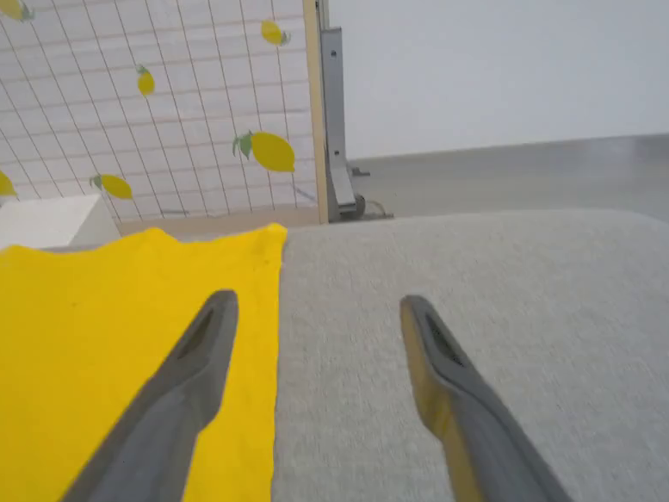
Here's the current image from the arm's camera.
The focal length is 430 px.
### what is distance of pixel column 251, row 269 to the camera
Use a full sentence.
Seen from the camera, pixel column 251, row 269 lies at a depth of 0.334 m.

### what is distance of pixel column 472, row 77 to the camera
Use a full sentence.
Seen from the camera, pixel column 472, row 77 lies at a depth of 0.983 m.

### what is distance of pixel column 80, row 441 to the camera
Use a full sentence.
Seen from the camera, pixel column 80, row 441 lies at a depth of 0.220 m.

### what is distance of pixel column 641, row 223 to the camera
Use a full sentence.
Seen from the camera, pixel column 641, row 223 lies at a depth of 0.394 m.

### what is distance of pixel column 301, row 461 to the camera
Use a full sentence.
Seen from the camera, pixel column 301, row 461 lies at a depth of 0.210 m.

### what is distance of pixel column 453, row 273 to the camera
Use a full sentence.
Seen from the camera, pixel column 453, row 273 lies at a depth of 0.325 m.

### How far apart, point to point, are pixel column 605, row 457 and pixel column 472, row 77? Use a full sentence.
A string stretched from pixel column 605, row 457 to pixel column 472, row 77 would measure 0.927 m.

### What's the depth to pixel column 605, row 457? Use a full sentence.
Pixel column 605, row 457 sits 0.214 m from the camera.

